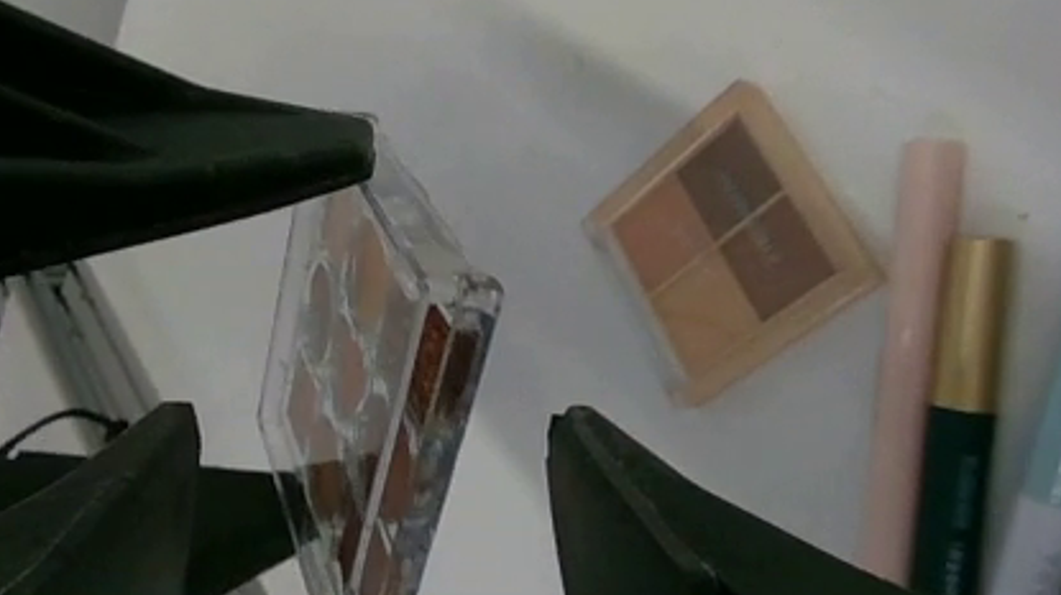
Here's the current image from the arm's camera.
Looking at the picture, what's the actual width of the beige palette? 6.2 cm
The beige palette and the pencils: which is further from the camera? the beige palette
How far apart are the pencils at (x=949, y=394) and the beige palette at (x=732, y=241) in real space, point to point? 7.1 cm
